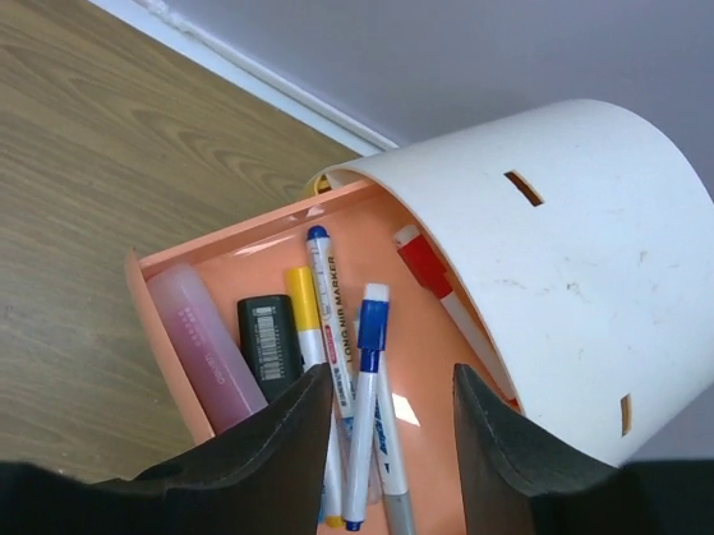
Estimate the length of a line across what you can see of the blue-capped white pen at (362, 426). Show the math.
True size ≈ 11.3 cm
Endpoints: (352, 530), (377, 284)
Size in the image = sqrt((377 - 352)^2 + (530 - 284)^2) = 247 px
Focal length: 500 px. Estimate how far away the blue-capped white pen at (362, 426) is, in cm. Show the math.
Depth = focal length * true size / size in the image = 500 * 11.3 / 247 = 22.9 cm
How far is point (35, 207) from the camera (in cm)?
35.6
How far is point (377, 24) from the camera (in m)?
0.360
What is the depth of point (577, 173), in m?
0.240
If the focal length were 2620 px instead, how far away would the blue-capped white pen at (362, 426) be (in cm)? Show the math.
Depth = focal length * true size / size in the image = 2620 * 11.3 / 247 = 119.9 cm
